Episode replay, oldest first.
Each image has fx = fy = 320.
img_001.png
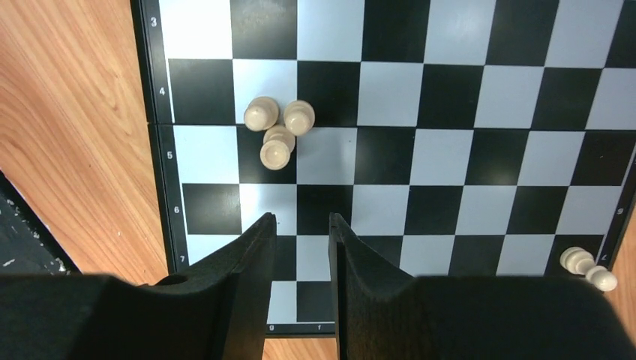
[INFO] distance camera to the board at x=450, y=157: 0.176 metres
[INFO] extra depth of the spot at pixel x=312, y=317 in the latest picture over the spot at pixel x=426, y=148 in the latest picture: 0.033 metres
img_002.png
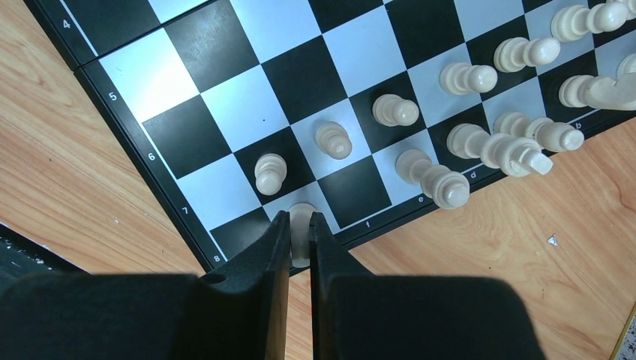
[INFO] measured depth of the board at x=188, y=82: 0.148 metres
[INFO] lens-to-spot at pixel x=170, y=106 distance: 0.151 metres
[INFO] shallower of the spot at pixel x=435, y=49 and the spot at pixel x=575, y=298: The spot at pixel x=435, y=49
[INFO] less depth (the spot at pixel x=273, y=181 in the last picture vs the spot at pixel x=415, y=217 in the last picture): The spot at pixel x=273, y=181 in the last picture
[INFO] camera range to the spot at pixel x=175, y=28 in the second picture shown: 0.141 metres
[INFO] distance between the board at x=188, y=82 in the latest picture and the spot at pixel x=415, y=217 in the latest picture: 0.137 metres
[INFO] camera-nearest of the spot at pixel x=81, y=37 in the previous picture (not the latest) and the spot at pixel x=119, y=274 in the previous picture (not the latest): The spot at pixel x=81, y=37 in the previous picture (not the latest)
